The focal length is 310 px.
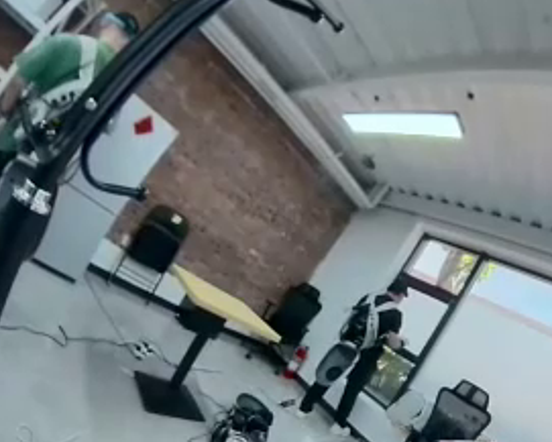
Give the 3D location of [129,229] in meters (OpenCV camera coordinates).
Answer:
(-1.492, 0.043, 3.292)

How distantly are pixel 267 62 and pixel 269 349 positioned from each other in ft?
11.486

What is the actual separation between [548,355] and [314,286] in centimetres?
308.3

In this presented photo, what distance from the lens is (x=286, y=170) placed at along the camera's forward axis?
12.948 feet

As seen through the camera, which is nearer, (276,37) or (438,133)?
(438,133)

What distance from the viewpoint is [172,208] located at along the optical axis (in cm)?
345.5

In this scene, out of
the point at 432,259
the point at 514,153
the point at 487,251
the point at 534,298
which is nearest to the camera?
the point at 514,153

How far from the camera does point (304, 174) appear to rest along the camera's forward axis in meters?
4.063

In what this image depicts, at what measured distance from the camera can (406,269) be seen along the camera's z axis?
365.8 cm

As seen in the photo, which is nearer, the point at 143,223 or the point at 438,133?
the point at 438,133

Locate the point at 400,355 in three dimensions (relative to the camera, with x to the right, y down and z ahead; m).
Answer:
(1.327, 1.497, 3.026)

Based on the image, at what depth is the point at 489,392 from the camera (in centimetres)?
208.8

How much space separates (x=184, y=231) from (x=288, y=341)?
1.755 meters

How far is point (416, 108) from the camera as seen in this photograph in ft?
8.266

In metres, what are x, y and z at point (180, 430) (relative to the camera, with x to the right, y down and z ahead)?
(-0.612, 1.105, 1.541)

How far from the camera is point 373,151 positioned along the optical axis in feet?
12.068

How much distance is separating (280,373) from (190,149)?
104.98 inches

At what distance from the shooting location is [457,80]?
171.2 centimetres

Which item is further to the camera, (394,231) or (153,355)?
(394,231)

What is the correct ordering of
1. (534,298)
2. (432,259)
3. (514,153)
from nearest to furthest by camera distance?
(514,153) → (534,298) → (432,259)

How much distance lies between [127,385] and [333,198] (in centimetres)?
335.1

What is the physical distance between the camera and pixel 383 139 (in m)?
3.301

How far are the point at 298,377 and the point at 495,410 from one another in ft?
7.607
